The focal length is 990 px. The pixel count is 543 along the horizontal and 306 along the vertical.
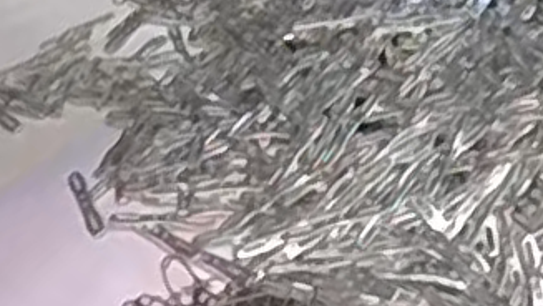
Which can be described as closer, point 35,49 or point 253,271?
point 253,271

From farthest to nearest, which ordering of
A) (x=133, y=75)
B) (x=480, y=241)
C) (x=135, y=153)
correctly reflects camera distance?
(x=133, y=75), (x=135, y=153), (x=480, y=241)

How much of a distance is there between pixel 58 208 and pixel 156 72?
0.504 ft

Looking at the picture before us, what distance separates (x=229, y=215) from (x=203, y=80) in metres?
0.155

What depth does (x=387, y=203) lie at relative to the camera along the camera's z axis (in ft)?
2.067

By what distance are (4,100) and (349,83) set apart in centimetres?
28.2

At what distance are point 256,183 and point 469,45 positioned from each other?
178 millimetres

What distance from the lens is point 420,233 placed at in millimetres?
615

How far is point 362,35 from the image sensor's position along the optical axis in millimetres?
736

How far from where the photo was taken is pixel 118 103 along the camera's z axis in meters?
0.780

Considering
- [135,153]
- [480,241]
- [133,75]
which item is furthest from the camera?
[133,75]

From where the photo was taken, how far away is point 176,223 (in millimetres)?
674

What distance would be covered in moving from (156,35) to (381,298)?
1.150ft

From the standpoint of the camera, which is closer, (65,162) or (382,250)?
(382,250)

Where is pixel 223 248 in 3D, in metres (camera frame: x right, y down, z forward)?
(-0.031, 0.062, 0.652)

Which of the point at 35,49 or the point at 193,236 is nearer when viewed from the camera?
the point at 193,236

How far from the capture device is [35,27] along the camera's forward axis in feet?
2.871

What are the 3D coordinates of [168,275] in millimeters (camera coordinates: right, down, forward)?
(-65, 77, 644)

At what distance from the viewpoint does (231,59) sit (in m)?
0.797

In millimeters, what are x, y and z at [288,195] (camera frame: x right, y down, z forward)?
(11, 28, 664)

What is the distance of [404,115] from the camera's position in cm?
66.8

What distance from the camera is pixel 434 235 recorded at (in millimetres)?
613

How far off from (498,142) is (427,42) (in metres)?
0.110
